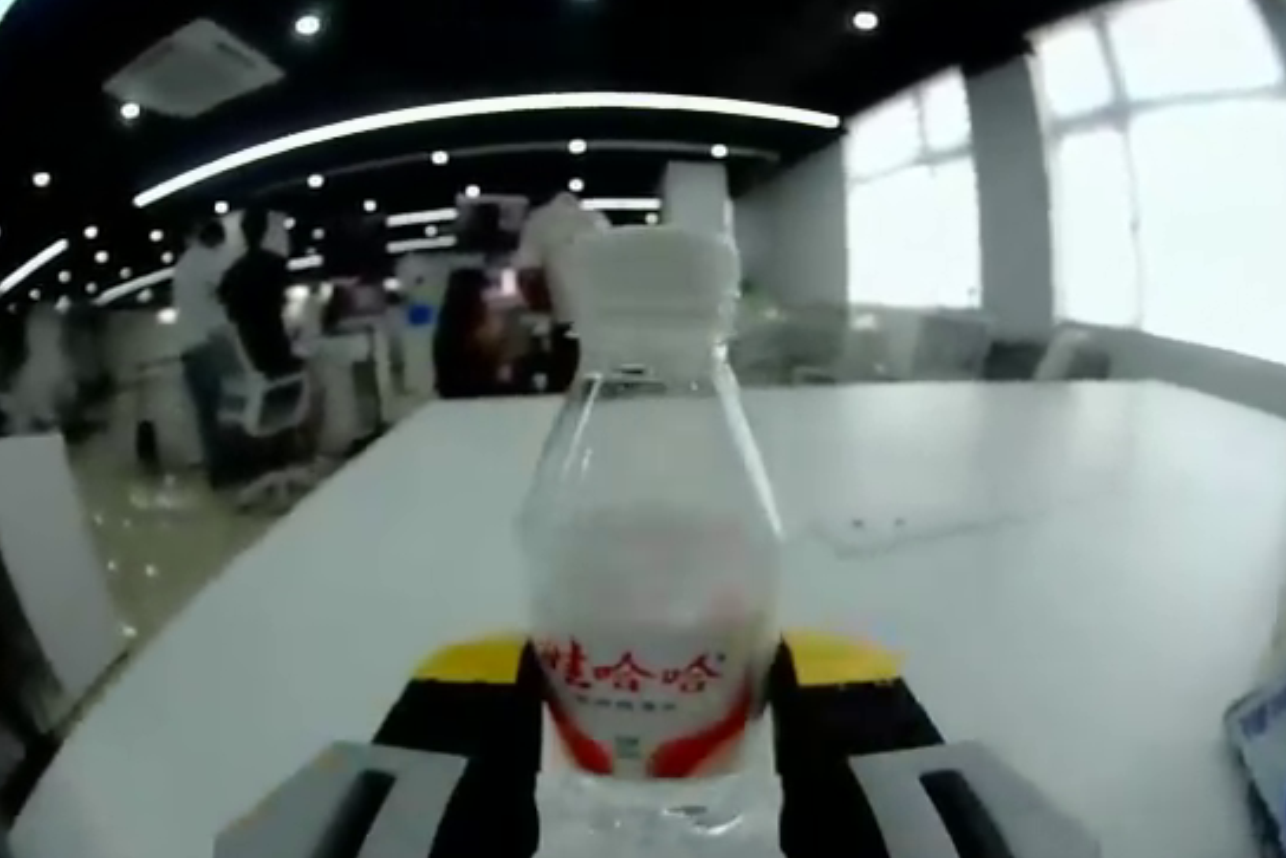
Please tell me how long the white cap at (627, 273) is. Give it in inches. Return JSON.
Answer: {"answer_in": 1.2}
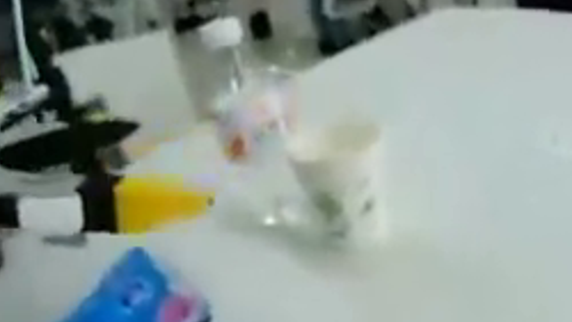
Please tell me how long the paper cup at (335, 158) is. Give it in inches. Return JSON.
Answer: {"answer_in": 3.4}
